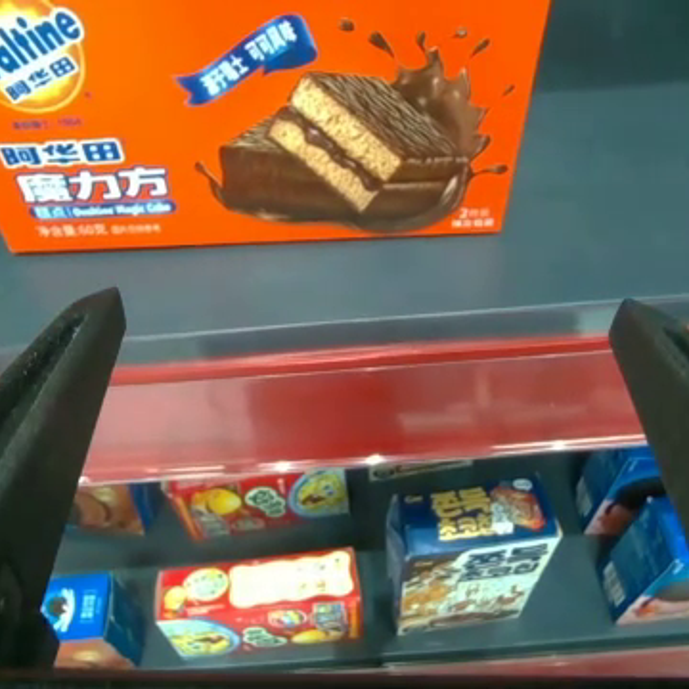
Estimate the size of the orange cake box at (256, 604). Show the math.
Actual size ≈ 13.6 cm
Edge pixels: (158, 616), (358, 592)
Size in the image = √((358 - 158)² + (616 - 592)²) = 201 px
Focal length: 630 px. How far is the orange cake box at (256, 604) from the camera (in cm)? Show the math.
Distance from the camera = focal length × actual size / size in the image = 630 × 13.6 / 201 = 42.6 cm
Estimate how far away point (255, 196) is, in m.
0.196
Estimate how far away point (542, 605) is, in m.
0.480
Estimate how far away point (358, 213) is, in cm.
20.1
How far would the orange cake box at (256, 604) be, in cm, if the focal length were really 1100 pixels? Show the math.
Distance from the camera = focal length × actual size / size in the image = 1100 × 13.6 / 201 = 74.4 cm
